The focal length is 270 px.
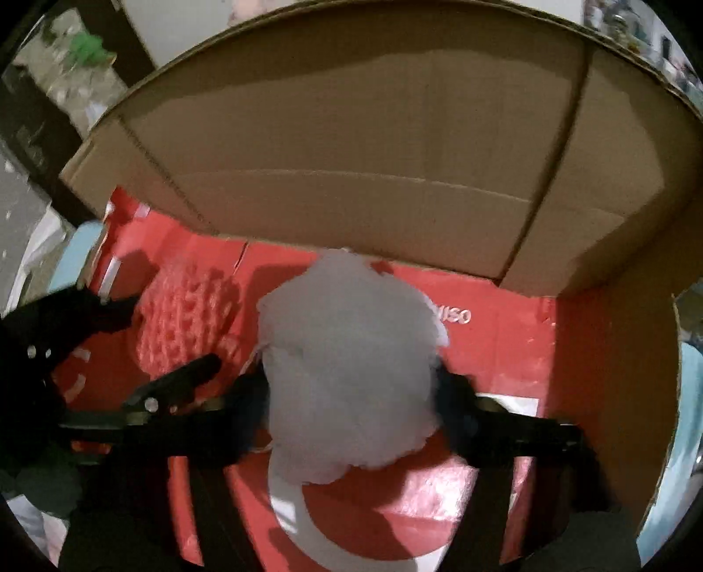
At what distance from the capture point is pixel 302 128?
0.266 feet

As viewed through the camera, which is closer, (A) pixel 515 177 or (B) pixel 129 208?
(A) pixel 515 177

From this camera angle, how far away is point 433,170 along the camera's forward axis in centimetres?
8.2

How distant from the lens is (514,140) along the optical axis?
59mm

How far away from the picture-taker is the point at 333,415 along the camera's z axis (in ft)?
0.340

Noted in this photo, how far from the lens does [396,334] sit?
0.112m

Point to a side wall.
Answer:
(615,374)

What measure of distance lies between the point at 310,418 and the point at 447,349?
7.7cm

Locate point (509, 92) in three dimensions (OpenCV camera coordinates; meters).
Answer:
(0.041, -0.048, 0.047)

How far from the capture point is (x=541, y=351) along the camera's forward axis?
0.120 m

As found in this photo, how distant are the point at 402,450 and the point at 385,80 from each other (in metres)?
0.139

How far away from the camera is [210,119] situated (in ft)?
0.275

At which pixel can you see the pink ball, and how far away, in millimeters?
[180,317], 118 millimeters

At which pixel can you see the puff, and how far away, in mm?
(351, 352), 110 mm

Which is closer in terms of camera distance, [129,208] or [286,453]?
[286,453]

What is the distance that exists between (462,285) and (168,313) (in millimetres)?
161

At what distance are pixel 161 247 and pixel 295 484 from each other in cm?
20.0

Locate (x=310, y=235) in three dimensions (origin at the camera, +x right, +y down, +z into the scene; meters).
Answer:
(-0.021, -0.025, 0.147)

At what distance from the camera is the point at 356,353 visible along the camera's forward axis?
0.109 meters
